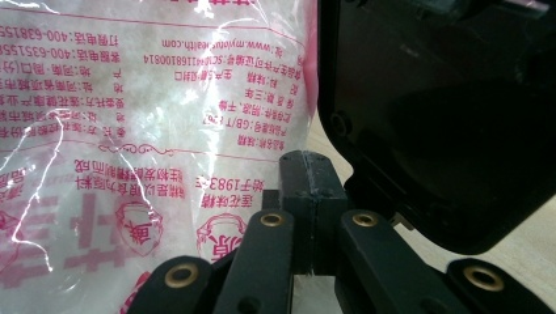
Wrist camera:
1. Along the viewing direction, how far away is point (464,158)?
~7.0 cm
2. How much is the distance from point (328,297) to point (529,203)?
~13.4 cm
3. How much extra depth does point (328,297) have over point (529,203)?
~10.9 cm
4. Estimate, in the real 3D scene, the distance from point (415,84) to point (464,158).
~2.2 cm
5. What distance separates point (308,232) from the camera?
~8.0 cm
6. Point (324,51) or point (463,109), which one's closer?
Point (463,109)
